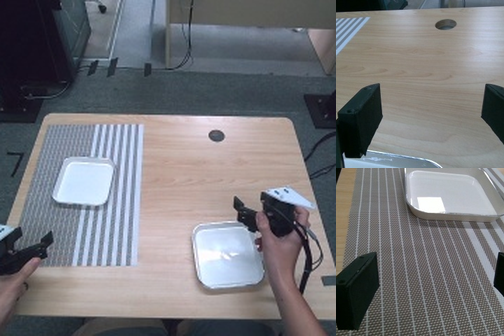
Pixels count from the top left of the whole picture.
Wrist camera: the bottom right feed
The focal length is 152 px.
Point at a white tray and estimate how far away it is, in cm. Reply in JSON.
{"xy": [457, 217], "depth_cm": 21.0}
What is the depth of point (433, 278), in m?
0.160
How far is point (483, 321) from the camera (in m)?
0.140
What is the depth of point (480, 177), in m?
0.293
